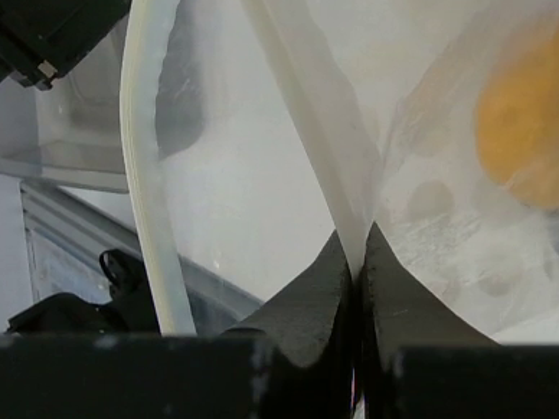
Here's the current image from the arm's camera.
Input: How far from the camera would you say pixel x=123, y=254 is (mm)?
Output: 674
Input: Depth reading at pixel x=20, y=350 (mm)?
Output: 37
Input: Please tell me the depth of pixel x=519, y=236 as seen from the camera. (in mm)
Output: 342
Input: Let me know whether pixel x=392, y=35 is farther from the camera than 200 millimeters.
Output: Yes
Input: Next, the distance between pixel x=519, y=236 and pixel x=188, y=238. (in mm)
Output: 357
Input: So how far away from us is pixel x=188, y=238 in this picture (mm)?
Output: 602
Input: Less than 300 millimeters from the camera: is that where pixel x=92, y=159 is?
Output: No
